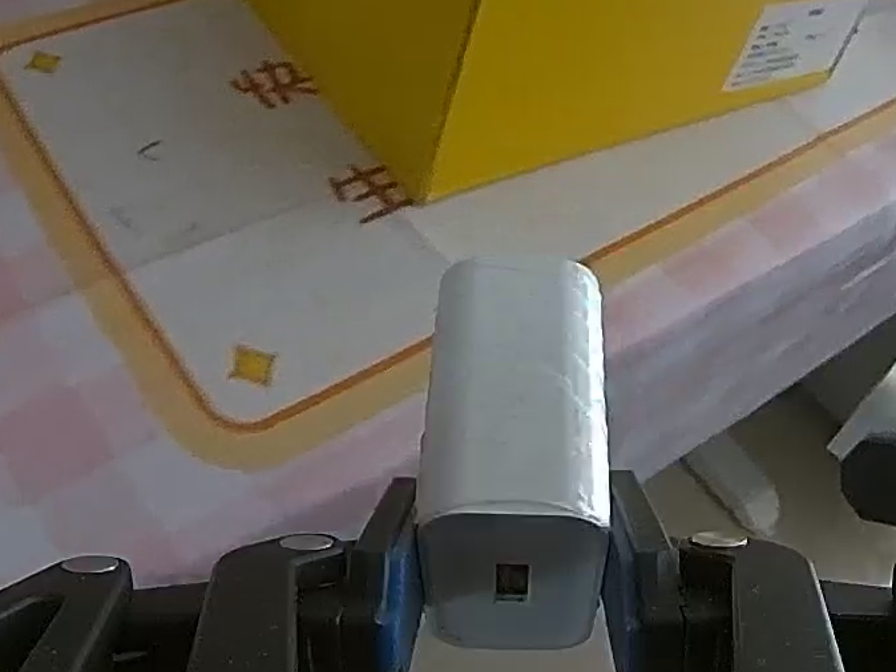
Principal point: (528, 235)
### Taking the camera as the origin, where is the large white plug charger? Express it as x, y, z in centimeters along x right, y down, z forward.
(0.0, 2.4, 12.5)

